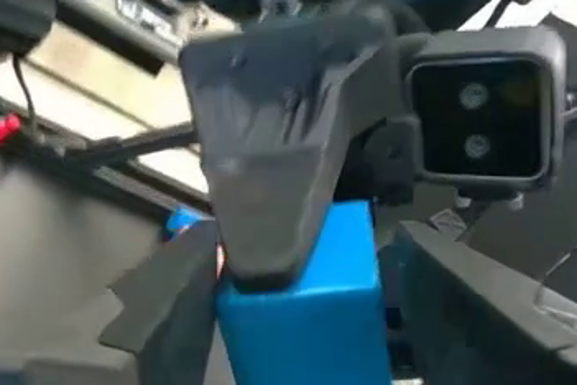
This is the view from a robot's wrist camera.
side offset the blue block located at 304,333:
Left: 0.2 cm.
